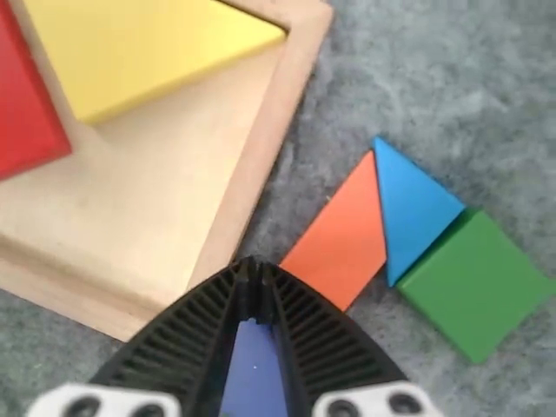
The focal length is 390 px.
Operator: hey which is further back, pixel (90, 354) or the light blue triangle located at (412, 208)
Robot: pixel (90, 354)
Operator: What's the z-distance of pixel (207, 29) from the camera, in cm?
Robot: 11.5 cm
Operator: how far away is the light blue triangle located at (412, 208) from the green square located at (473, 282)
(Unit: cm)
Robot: 3.0 cm
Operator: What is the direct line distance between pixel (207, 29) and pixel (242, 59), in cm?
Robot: 1.3 cm
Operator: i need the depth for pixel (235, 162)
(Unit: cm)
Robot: 12.8 cm
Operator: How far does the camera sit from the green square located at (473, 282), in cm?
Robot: 12.1 cm
